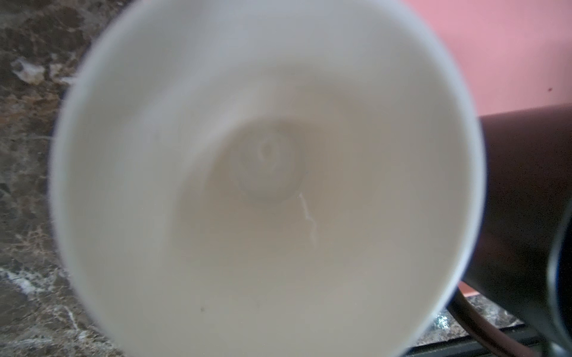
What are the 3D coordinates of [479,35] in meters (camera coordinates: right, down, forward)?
(0.137, -0.094, 0.141)

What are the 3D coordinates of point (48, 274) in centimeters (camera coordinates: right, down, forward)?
(-16.1, 6.2, 13.7)

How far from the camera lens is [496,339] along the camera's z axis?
4.37 inches

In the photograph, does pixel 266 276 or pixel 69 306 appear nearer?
pixel 266 276

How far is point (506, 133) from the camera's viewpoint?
0.075 metres

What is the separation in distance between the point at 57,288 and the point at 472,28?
33.5cm

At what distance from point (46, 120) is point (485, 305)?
36.1 centimetres

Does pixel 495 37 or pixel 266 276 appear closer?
pixel 266 276

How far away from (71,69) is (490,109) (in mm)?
284

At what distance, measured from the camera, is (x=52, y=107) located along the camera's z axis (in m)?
0.124

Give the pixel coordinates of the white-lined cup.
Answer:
(266, 185)

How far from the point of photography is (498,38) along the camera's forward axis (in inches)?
5.60

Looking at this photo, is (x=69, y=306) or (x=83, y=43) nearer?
(x=83, y=43)

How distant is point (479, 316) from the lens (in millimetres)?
125

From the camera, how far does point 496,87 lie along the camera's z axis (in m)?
0.147

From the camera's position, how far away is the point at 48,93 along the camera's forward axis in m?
0.122

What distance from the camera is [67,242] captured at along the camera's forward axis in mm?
44

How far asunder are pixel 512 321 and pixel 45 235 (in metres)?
0.385
